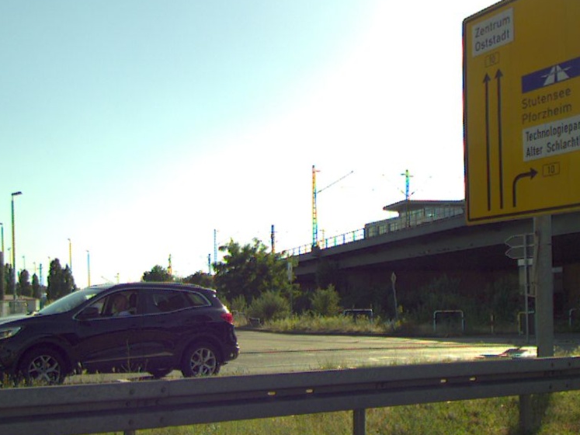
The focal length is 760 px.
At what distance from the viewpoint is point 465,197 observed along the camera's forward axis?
11779 millimetres

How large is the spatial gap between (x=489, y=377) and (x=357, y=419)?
118 cm

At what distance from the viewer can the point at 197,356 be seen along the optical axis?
12336 millimetres

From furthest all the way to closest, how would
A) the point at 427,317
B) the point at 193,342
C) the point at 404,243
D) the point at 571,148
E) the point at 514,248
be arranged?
the point at 404,243, the point at 427,317, the point at 514,248, the point at 193,342, the point at 571,148

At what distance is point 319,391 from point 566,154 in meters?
6.11

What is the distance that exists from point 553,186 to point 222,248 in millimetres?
52398

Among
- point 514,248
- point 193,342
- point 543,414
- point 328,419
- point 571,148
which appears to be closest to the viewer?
point 328,419

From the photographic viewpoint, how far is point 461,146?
11.9 metres

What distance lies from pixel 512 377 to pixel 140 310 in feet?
21.4

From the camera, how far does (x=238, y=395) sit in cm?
522

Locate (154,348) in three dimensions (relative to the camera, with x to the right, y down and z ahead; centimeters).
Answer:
(-214, 198, 1178)

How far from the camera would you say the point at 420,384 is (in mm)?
6107

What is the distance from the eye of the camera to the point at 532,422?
24.1 ft

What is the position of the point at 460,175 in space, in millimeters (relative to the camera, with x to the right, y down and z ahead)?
(2568, -588, 12042)

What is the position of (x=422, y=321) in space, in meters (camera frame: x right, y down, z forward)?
(5.98, 4.59, 35.07)

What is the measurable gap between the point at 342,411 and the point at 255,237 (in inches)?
2153

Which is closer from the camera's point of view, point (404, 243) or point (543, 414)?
point (543, 414)

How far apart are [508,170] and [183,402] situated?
24.5 feet

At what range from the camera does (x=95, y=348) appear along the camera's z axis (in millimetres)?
11215

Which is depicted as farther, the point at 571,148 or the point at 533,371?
the point at 571,148

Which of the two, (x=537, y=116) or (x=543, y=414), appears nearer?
(x=543, y=414)

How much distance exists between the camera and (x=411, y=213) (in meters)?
57.0

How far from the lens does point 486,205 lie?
1144 cm
